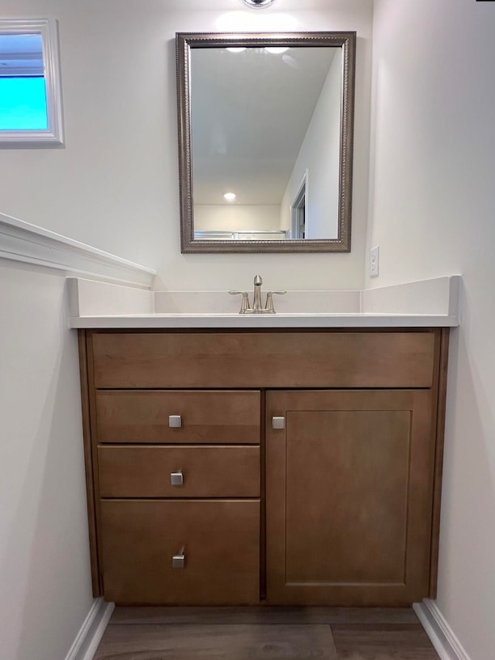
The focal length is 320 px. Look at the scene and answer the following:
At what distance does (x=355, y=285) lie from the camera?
150cm

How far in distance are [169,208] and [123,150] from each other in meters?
0.32

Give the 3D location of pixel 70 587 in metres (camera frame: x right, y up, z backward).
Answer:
(-0.45, -0.66, -0.82)

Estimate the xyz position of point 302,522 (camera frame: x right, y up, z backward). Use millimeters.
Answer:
(157, -550, -920)

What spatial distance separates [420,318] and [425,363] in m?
0.13

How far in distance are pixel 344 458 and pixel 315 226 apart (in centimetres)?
100

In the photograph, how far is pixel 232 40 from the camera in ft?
4.42

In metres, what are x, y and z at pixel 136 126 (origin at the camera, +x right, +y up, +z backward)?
(-0.49, 0.90, -1.43)

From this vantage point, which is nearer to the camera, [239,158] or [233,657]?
[233,657]

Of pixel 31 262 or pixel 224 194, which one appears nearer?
pixel 31 262

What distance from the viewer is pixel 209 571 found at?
93cm

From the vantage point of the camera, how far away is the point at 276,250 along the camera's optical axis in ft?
4.85

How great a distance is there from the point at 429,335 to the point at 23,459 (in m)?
1.00

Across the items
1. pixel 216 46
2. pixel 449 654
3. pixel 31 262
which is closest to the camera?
pixel 31 262

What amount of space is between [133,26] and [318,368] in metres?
1.63

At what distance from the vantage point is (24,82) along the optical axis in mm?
1487

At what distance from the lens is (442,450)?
2.93ft

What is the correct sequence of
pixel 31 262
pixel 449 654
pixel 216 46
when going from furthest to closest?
1. pixel 216 46
2. pixel 449 654
3. pixel 31 262

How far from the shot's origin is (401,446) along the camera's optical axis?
2.96ft

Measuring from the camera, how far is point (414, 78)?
3.43 feet

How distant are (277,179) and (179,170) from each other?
1.43ft

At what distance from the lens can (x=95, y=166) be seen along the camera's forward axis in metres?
1.44

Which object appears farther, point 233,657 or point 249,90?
point 249,90
